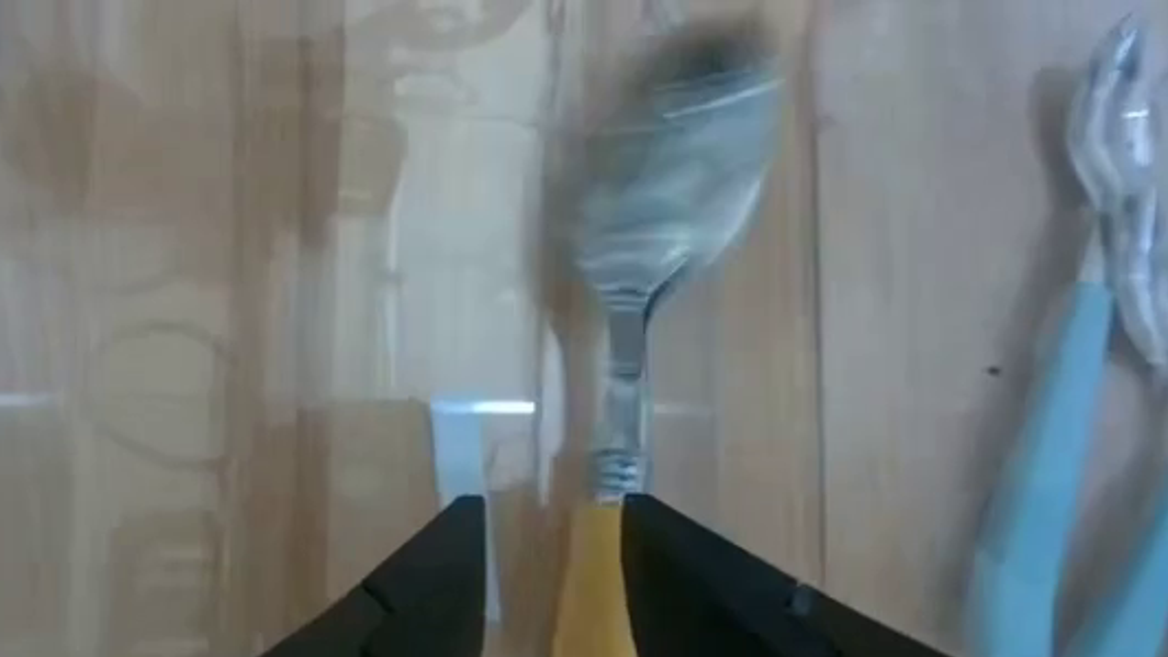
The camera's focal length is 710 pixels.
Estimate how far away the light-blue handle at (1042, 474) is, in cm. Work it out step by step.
Real span ≈ 1.6 cm
Edges: (1007, 468), (1080, 482)
Span in pixels = √((1080 - 1007)² + (482 - 468)²) = 74 px
Distance = focal length × real span / span in pixels = 710 × 1.6 / 74 = 15.4 cm
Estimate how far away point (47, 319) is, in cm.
13.1
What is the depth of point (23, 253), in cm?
13.1
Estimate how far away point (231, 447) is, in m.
0.13
